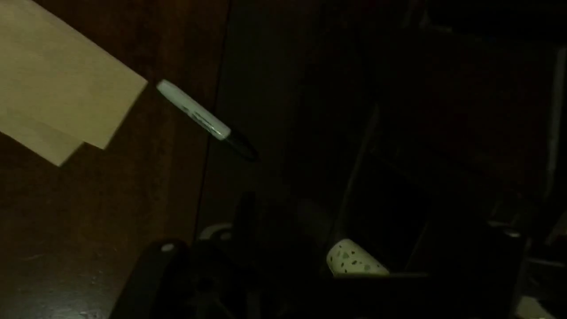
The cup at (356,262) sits 19 in from the camera.
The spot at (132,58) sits 12 in from the camera.
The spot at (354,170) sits 19 in from the camera.
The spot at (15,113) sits 11 in from the camera.
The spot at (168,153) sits 14 in from the camera.
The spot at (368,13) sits 15 in from the camera.
